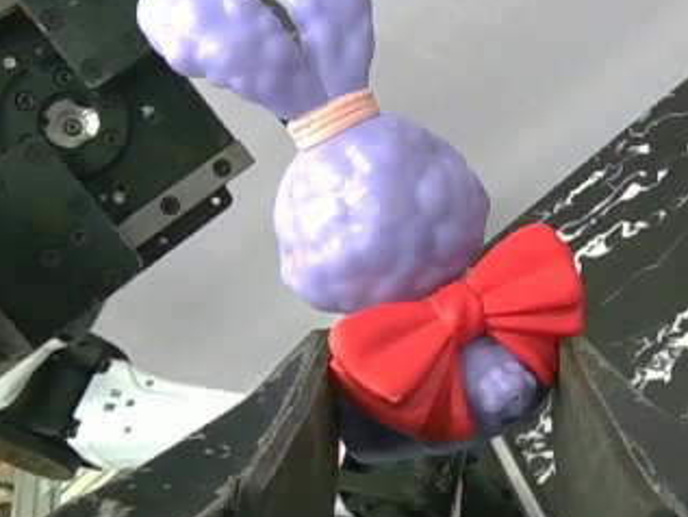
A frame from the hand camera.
farther object (point x=252, y=431 | point x=417, y=485) - Point x=417, y=485
depth at point x=326, y=387 - 4.7 inches
Distance (point x=326, y=387, point x=139, y=181) - 6.6 inches
point x=98, y=144 depth value - 10.5 inches
